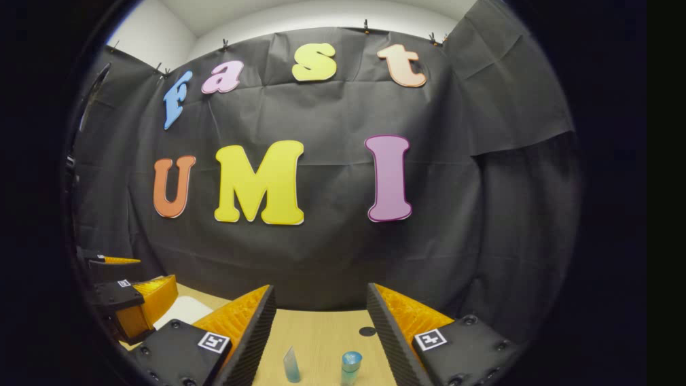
How far would I have to move to get from the spot at (499,130) to the matte wall cloth located at (327,249) in a straight line?
Approximately 87.9 cm.
Guess how far the matte wall cloth located at (327,249) is from the lens.
Approximately 68.1 cm.
depth of the spot at (279,172)
Approximately 71.9 cm.
Guess how far the spot at (165,86) is from the lens.
Approximately 84.5 cm.
